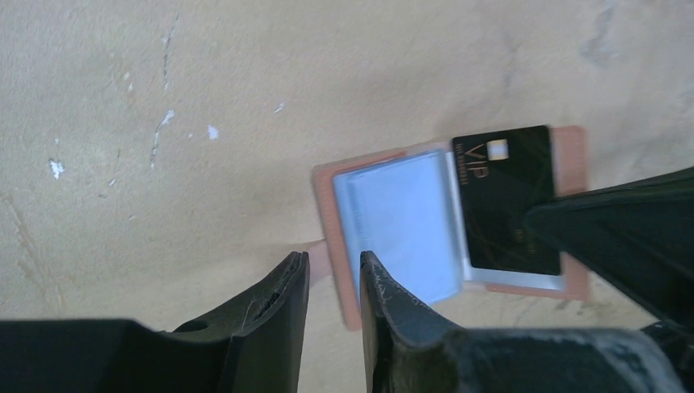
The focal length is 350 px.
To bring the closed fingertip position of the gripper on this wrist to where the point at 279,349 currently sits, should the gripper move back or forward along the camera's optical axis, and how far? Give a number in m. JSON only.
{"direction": "back", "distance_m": 0.063}

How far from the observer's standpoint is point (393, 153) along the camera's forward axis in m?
0.215

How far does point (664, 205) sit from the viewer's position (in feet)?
0.498

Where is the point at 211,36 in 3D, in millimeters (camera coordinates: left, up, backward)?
(70, 82, -174)

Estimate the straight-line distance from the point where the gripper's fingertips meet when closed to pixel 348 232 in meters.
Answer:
0.062

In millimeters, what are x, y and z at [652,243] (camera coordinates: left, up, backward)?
(-136, -20, -157)

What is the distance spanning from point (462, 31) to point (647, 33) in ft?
0.545

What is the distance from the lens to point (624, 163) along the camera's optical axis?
27.9cm

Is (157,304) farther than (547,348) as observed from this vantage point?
Yes

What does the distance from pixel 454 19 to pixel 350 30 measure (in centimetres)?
6.8

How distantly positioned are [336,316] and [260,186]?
0.307ft

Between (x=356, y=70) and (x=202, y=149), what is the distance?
95 millimetres

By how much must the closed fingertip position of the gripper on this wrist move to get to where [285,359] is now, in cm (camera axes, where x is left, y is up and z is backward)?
(1.0, -1.7, 5.6)

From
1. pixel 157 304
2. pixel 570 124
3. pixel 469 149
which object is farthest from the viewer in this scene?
pixel 570 124

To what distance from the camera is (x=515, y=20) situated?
8.97 inches

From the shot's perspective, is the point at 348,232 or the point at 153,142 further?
the point at 348,232

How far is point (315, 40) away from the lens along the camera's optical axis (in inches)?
7.48

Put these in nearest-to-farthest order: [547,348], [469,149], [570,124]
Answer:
[547,348] → [469,149] → [570,124]

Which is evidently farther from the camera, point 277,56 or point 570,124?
point 570,124

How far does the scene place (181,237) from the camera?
0.183 meters

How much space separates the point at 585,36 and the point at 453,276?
0.195 metres

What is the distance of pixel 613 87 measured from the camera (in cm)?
26.3

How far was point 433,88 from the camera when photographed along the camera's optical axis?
0.216 m

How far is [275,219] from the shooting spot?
19.8cm

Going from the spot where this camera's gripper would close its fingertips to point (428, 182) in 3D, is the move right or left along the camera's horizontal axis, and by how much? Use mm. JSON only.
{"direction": "right", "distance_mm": 54}

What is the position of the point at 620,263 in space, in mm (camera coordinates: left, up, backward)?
(-129, -30, -167)
